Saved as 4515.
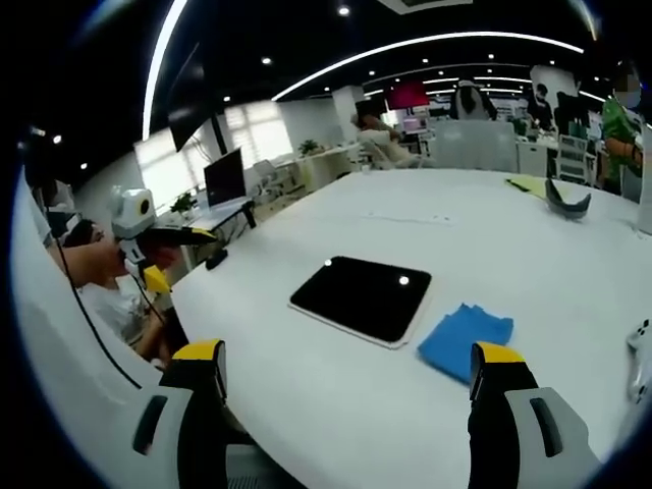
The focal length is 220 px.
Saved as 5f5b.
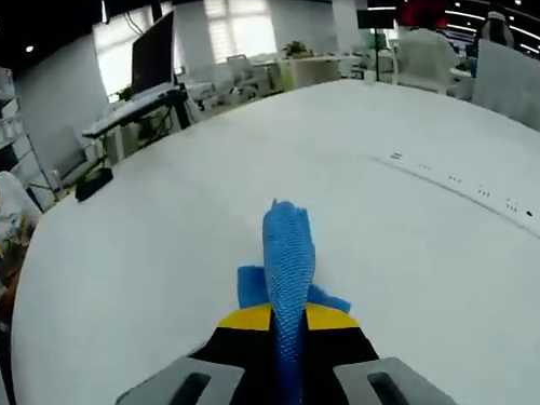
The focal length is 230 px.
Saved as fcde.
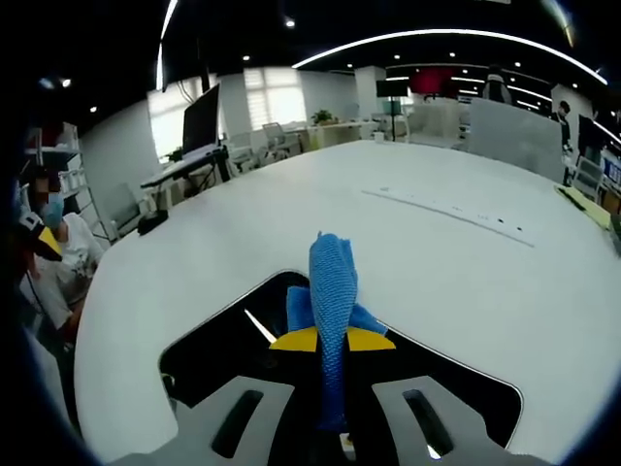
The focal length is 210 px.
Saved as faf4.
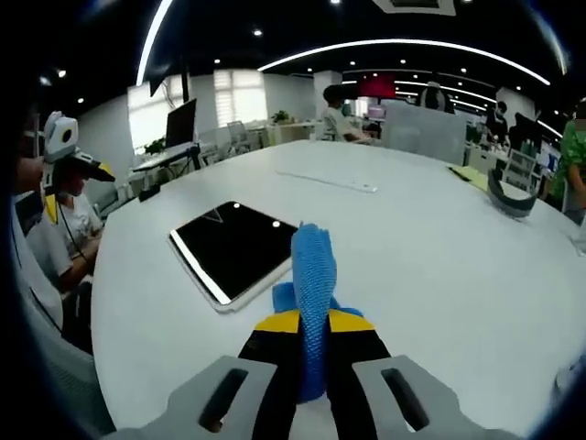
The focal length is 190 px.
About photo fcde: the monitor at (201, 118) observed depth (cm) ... 56.7
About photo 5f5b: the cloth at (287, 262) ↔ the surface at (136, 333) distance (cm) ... 13.4
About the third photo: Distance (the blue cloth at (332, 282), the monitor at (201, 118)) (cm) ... 79.3
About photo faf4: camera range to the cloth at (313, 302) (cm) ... 9.7
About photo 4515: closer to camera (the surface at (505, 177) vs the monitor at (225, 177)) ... surface at (505, 177)
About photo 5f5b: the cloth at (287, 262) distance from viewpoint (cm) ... 10.9
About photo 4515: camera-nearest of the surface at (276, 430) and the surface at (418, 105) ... surface at (276, 430)
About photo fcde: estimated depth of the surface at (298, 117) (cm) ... 471.9
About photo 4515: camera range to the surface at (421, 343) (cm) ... 25.2
